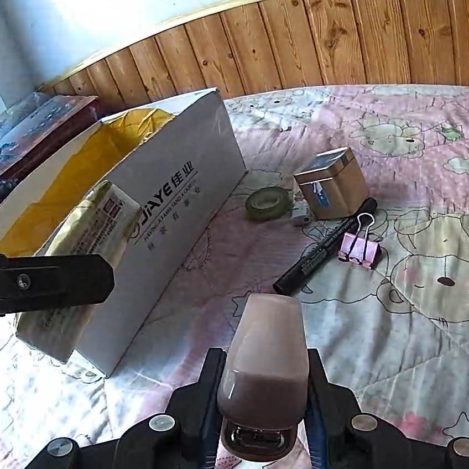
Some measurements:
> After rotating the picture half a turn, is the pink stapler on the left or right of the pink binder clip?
right
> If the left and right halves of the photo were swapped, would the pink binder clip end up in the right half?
no
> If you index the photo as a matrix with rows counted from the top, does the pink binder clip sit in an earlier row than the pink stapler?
yes
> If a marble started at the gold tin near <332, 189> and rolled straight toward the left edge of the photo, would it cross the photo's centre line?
yes
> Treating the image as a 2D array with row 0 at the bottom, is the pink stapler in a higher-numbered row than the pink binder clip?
no
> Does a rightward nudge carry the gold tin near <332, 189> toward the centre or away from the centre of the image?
away from the centre
